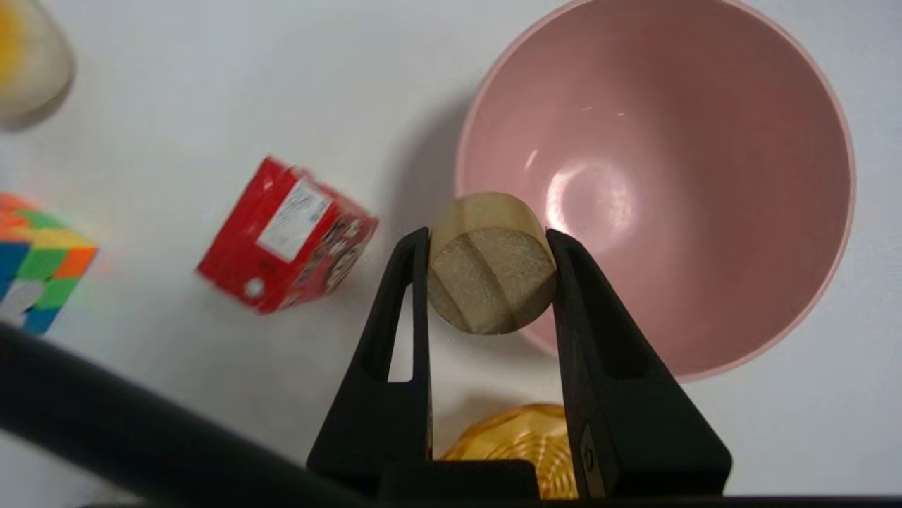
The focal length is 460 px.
Question: How far from the camera would you say the wooden cylinder is?
A: 5.5 cm
B: 11.1 cm
Answer: B

Question: How wide does the wooden cylinder measure?
A: 3.1 cm
B: 1.5 cm
Answer: A

Question: So how far is the pink bowl at (811, 295) from the wooden cylinder at (490, 271)?
A: 28.1 cm
B: 13.8 cm
C: 40.0 cm
D: 19.7 cm
Answer: B

